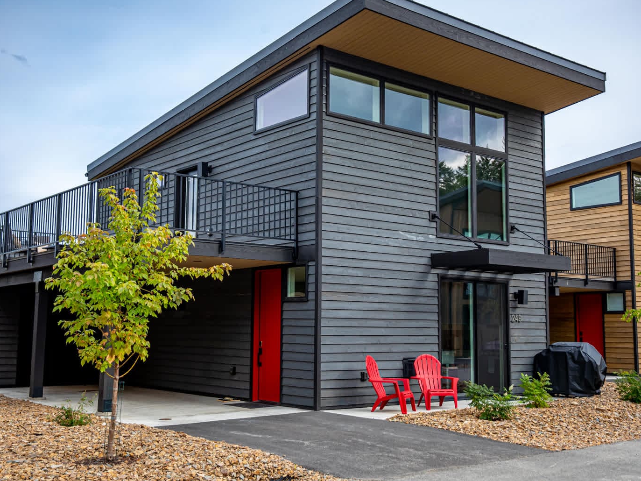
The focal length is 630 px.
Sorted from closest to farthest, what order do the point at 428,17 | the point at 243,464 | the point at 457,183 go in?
1. the point at 243,464
2. the point at 428,17
3. the point at 457,183

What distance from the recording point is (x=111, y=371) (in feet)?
34.5

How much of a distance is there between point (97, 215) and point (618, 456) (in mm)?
7576

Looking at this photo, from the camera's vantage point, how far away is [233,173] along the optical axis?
1205 cm

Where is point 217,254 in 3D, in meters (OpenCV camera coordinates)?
(-1.52, 0.21, 9.33)

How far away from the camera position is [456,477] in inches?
215

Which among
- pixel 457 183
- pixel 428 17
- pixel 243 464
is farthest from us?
pixel 457 183

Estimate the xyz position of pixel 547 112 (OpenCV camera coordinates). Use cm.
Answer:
(487, -275, 1352)

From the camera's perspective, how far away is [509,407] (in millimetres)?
8460

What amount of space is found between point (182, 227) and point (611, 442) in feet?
28.7

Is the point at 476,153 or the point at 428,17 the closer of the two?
the point at 428,17

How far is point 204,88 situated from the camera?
41.3 feet

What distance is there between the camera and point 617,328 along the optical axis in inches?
678

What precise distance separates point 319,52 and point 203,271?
525 centimetres

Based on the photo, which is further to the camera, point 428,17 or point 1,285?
point 1,285

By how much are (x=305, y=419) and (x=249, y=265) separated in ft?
9.99

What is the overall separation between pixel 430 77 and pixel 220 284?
17.8 feet

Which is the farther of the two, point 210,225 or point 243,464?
point 210,225

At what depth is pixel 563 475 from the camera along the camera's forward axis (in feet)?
18.3

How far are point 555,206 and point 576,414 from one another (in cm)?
1178

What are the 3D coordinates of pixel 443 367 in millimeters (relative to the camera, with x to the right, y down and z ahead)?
(2177, 2239, 11158)

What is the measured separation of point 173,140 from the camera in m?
14.2

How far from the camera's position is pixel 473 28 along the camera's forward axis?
10.4 m
